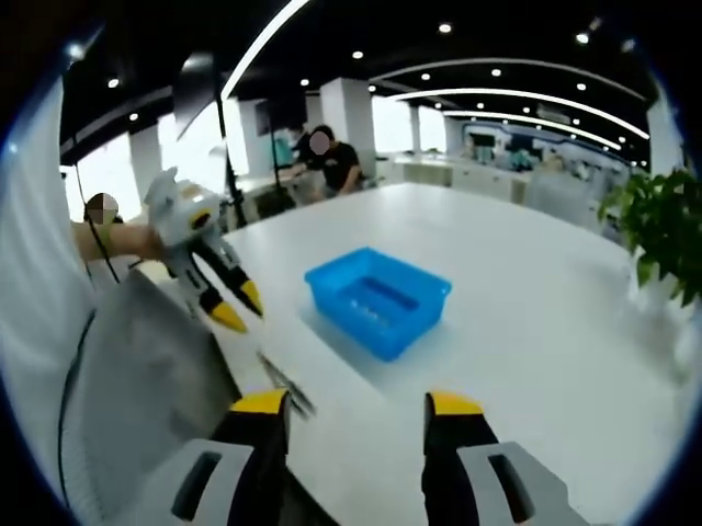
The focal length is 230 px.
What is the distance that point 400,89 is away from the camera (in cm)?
352.2

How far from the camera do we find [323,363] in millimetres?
255

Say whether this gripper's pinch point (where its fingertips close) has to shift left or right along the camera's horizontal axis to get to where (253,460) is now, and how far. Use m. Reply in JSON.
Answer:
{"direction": "left", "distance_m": 0.035}

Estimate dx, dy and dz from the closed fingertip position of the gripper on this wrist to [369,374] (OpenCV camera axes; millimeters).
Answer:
(12, 41, 113)

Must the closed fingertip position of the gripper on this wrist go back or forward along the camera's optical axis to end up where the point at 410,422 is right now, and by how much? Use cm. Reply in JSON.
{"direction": "forward", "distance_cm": 5.8}

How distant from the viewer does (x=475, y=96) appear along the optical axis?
353.9cm

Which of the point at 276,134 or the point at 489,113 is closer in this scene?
the point at 276,134

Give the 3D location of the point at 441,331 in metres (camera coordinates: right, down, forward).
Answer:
(0.113, 0.067, 0.280)

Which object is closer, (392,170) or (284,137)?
(284,137)

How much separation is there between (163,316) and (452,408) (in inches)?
12.76

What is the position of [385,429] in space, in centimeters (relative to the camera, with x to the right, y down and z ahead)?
(2.9, 13.8, 18.2)

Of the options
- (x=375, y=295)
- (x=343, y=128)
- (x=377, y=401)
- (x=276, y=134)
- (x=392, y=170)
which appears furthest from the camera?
(x=343, y=128)

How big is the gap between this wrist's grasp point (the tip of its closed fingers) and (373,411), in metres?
0.099

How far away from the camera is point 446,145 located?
202.70 inches

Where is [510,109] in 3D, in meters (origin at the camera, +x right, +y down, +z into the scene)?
(3.541, -3.866, 3.246)

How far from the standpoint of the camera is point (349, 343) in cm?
27.9

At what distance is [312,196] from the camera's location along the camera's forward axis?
229.2 centimetres

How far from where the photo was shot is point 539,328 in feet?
0.824

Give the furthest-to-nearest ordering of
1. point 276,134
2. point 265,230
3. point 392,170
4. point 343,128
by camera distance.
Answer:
point 343,128, point 392,170, point 276,134, point 265,230

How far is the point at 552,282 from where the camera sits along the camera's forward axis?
1.096 ft

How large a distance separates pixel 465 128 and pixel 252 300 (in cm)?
666.8

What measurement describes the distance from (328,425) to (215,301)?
0.179 meters

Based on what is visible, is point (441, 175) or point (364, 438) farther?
point (441, 175)

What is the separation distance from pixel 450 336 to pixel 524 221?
0.648m

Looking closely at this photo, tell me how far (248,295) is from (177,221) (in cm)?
12.4

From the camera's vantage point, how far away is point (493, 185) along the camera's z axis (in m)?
2.048

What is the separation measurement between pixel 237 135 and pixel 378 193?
3.618 metres
